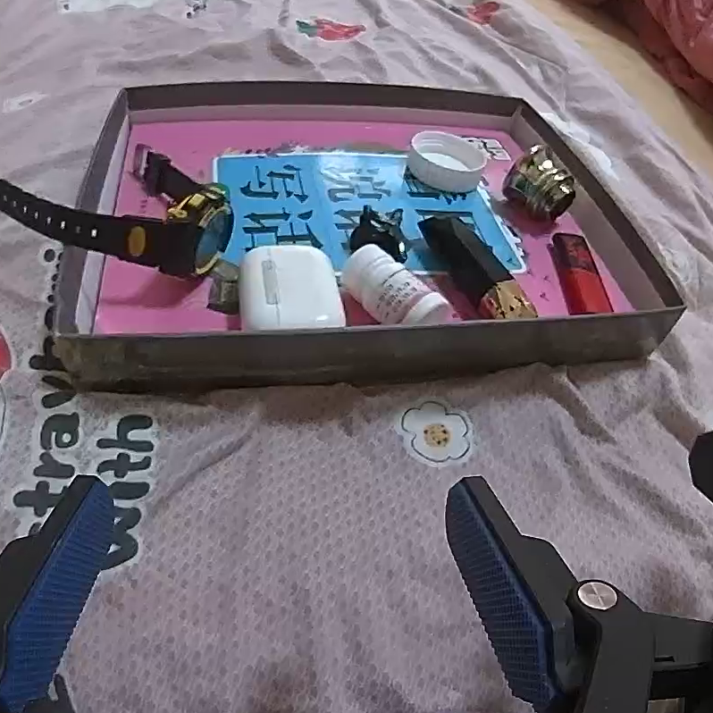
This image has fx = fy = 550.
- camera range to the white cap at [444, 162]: 13.4 inches
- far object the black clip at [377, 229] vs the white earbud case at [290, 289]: The black clip
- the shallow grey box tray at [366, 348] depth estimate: 8.7 inches
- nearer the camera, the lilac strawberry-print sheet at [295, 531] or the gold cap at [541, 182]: The lilac strawberry-print sheet
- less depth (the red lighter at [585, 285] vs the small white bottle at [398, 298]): The small white bottle
